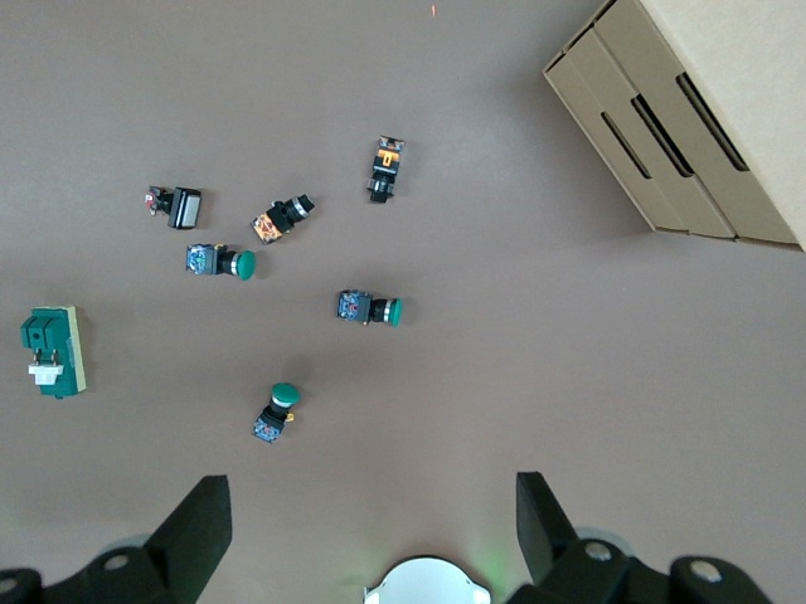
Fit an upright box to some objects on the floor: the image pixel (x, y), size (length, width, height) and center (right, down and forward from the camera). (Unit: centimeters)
1. small black device: [385, 162], [7.5, 3.1, 3.6], [-2.1, -15.9, 58.7] cm
2. small black device: [181, 205], [6.6, 4.7, 3.2], [-28.6, -11.8, 60.8] cm
3. blue bottle with teal cap: [270, 424], [8.0, 3.9, 3.1], [-16.8, 14.7, 65.9] cm

